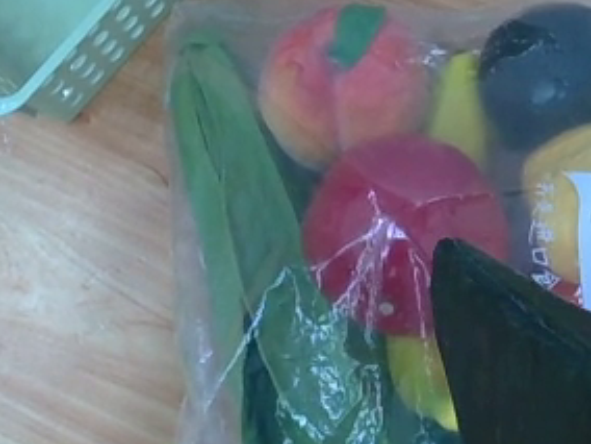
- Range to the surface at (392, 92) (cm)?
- Approx. 32.9 centimetres
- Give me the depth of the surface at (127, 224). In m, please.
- Approx. 0.399 metres
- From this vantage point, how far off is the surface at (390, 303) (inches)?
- Approx. 11.8 inches
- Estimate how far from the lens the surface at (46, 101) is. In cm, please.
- Approx. 34.9 centimetres
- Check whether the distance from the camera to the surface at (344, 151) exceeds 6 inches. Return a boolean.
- True
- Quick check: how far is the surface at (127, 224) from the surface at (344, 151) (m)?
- Approx. 0.128 metres
